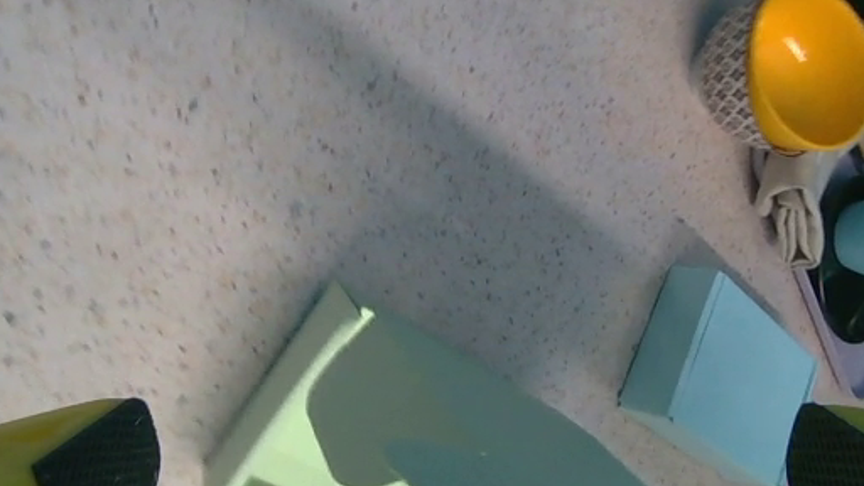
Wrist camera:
Would you be wrong to say the pale blue box at [719, 380] is in neither the centre nor the left of the picture?
no
Would turning the camera right swing it toward or away from the pale blue box at [719, 380]?
toward
